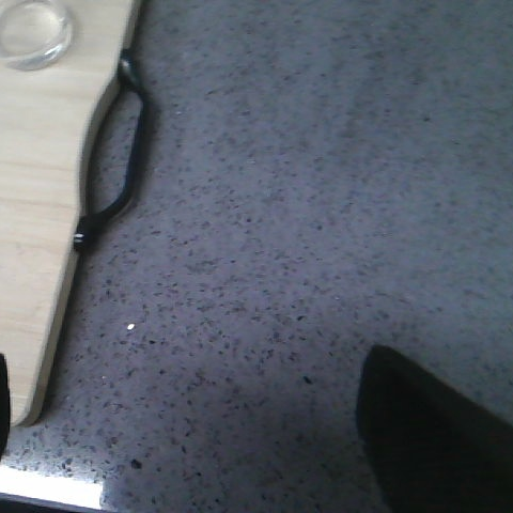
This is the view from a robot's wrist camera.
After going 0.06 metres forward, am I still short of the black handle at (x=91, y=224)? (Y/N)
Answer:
Y
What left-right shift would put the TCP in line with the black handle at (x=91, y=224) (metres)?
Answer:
Just about 0.047 metres to the left.
